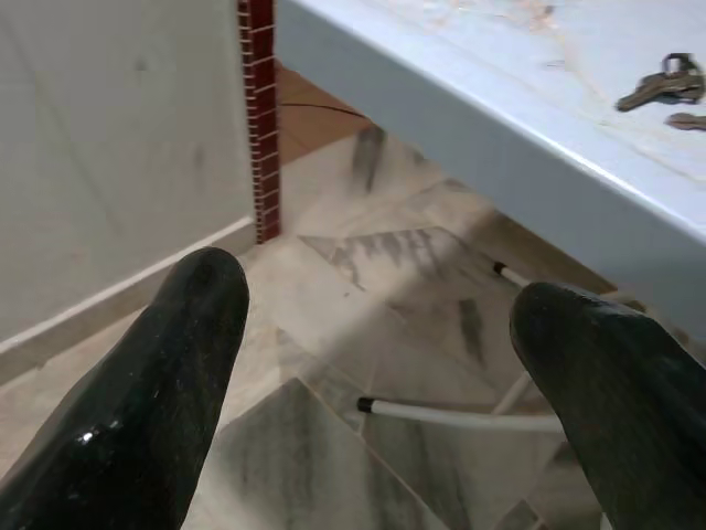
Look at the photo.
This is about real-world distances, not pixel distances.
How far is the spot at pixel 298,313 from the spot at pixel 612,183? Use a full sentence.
In the real scene, the spot at pixel 298,313 and the spot at pixel 612,183 are separated by 0.790 meters, point to point.

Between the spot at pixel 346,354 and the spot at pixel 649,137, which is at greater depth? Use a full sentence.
Between the spot at pixel 346,354 and the spot at pixel 649,137, the object deeper in the scene is the spot at pixel 346,354.

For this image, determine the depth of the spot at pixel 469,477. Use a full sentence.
The spot at pixel 469,477 appears at a camera distance of 0.796 meters.

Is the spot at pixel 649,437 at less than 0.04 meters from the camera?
no

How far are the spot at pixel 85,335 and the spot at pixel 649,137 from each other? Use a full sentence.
distance from the spot at pixel 85,335 to the spot at pixel 649,137 is roughly 0.910 meters

